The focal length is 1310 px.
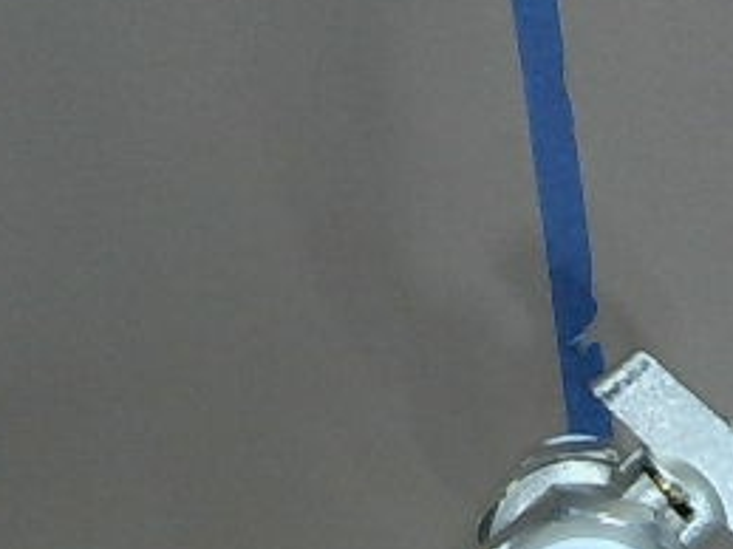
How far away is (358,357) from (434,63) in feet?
0.22

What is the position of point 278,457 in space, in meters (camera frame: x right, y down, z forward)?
(-0.019, 0.041, 0.302)

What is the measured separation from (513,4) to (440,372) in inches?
3.29

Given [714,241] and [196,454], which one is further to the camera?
[196,454]

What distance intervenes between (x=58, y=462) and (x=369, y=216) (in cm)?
9.1

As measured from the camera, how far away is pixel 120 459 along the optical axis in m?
0.31

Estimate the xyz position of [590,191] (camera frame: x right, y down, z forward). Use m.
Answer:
(0.049, -0.018, 0.285)

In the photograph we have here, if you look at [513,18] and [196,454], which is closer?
[513,18]

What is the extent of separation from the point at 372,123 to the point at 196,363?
2.64 inches

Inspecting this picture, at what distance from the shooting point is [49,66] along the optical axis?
30.0cm

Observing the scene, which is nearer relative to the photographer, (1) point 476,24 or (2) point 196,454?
(1) point 476,24

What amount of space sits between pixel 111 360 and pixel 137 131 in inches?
2.05

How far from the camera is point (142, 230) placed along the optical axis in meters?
0.30

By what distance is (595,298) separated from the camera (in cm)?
28.7

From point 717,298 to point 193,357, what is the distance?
11.8 cm

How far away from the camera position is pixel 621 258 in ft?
0.94

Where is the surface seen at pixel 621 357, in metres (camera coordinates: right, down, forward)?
(0.056, 0.019, 0.288)

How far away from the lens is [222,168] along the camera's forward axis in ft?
0.97

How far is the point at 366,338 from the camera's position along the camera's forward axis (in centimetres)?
29.6

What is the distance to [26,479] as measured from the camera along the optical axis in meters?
0.31

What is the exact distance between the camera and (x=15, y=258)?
1.003 feet
